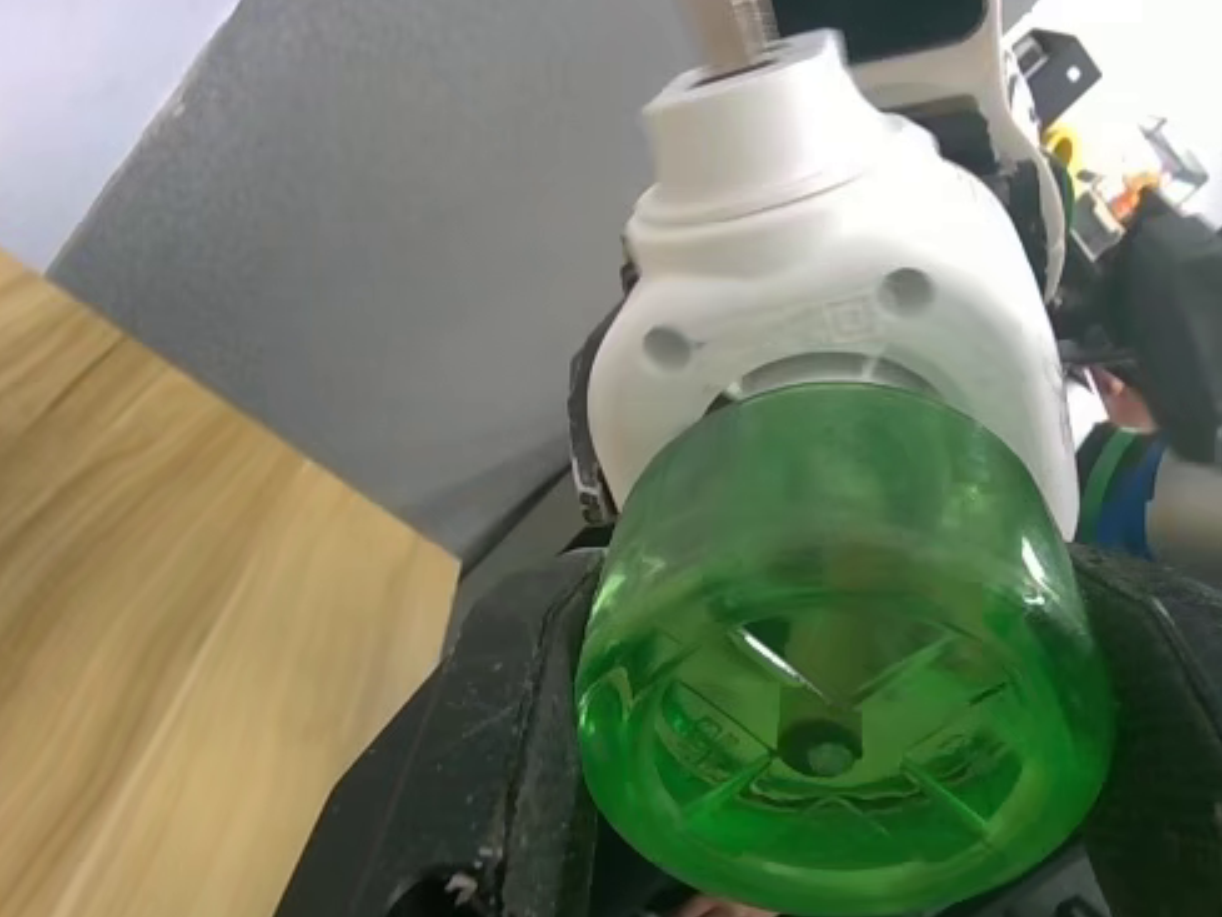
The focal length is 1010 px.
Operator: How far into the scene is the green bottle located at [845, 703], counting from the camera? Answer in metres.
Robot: 0.079
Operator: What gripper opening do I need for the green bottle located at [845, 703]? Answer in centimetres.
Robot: 4.1
